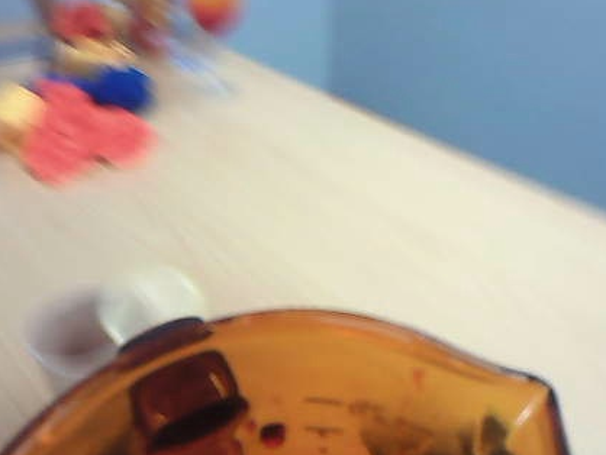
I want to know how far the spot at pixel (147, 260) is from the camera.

641 millimeters

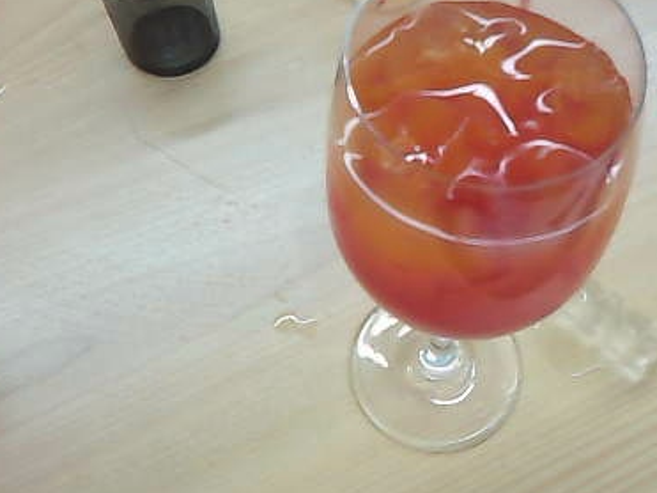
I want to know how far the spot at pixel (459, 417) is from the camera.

329 millimeters

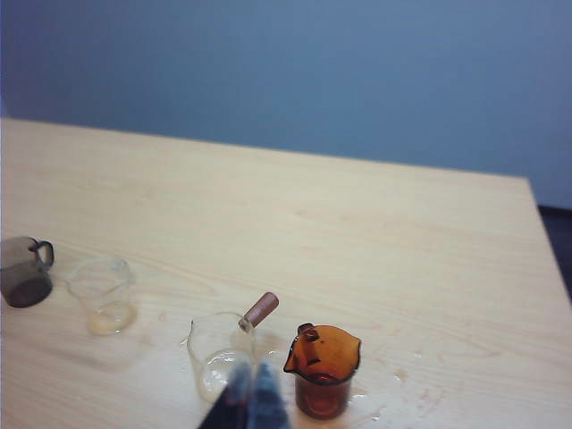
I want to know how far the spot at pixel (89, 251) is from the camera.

542 millimeters

